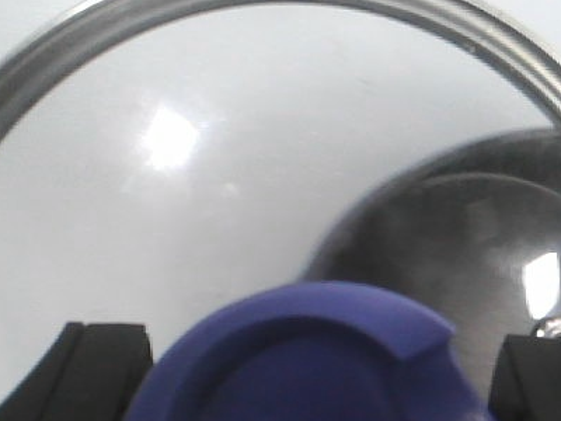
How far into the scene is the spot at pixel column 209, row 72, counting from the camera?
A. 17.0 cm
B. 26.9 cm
B.
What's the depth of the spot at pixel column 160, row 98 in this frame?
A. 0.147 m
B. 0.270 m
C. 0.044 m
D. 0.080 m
B.
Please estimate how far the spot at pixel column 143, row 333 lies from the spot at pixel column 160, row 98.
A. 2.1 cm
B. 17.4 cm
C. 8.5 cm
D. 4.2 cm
B.
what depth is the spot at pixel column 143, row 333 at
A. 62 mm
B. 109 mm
B.
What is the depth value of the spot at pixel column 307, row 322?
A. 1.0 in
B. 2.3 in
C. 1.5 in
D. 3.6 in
D.
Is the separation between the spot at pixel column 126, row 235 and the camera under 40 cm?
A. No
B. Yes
B.
